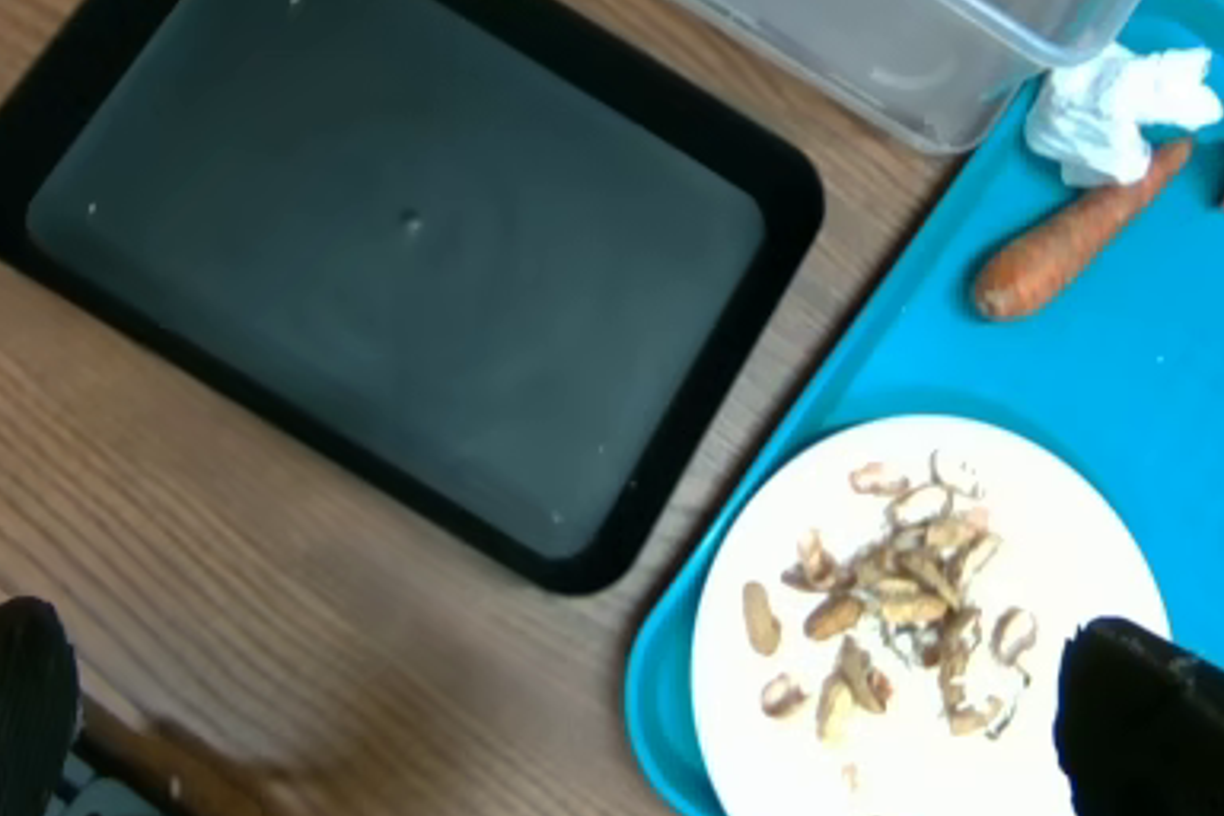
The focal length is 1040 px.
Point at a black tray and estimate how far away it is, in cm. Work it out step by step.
Pixel: (329, 160)
Endpoints: (80, 9), (718, 394)
Apparent size = sqrt((718 - 80)**2 + (394 - 9)**2) = 745 px
True size ~ 27.4 cm
Depth = focal length * true size / apparent size = 1040 * 27.4 / 745 = 38.2 cm
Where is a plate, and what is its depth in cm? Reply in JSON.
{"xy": [961, 785], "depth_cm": 38.3}
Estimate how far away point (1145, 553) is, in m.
0.415
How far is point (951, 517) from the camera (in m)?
0.398
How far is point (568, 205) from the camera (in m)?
0.408
